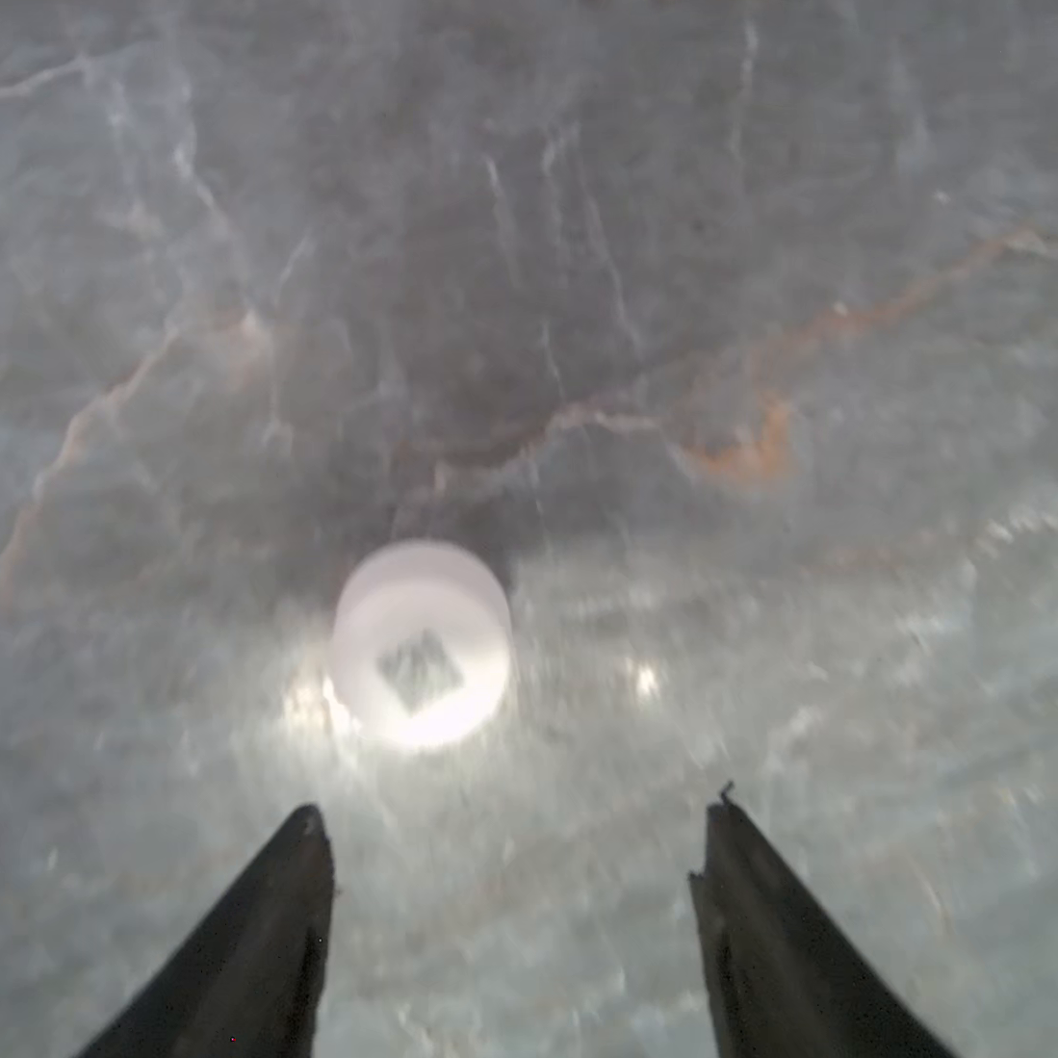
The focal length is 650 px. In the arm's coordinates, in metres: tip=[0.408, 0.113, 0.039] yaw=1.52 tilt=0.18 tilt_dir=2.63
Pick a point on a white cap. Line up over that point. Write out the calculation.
White cap: pixel (423, 645)
Where the gripper would land: (504, 734)
Gap right in the picture ≈ -0.013 m
Gap up in the picture ≈ 0.024 m
Picture right, in the arm's axes = (cos(yaw), sin(yaw)) = (cos(1.52), sin(1.52)) = (0.051, 0.999)
Picture up, in the arm's axes = (-sin(yaw), cos(yaw)) = (-0.999, 0.051)
Move = gap right × picture right + gap up × picture up = -0.013 × (0.051, 0.999) + 0.024 × (-0.999, 0.051) = (-0.025, -0.012) m
Goal = tip + move = (0.408, 0.113) + (-0.025, -0.012) = (0.383, 0.101) m
Distance to move = √((-0.025)² + (-0.012)²) = 0.028 m
Lined up already (within 0.02 m)? 0.028 ≥ 0.02, so no
